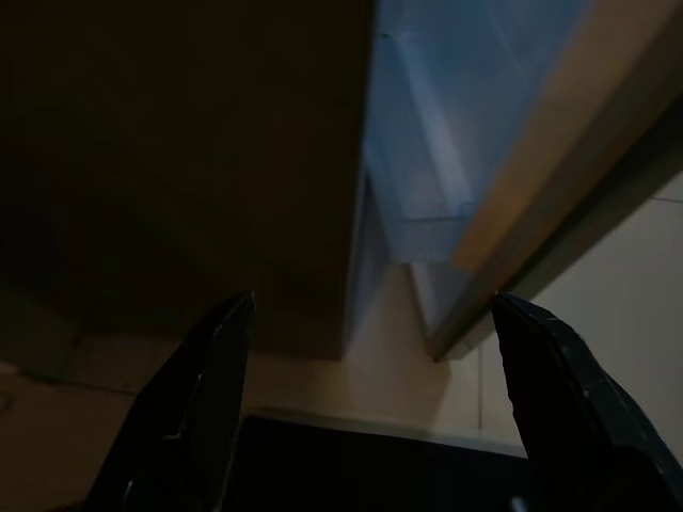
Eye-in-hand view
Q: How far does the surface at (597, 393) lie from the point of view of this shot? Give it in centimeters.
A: About 7.1 centimeters.
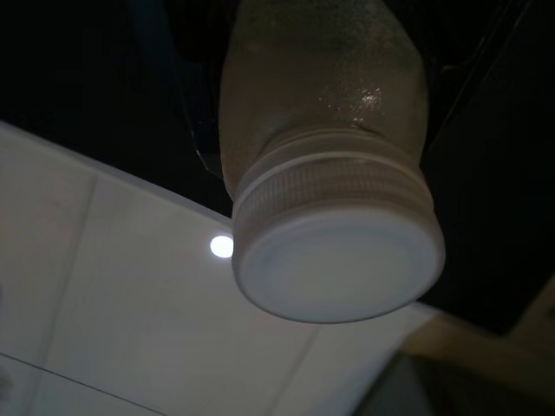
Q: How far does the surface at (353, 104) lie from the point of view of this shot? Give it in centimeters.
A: About 6.4 centimeters.
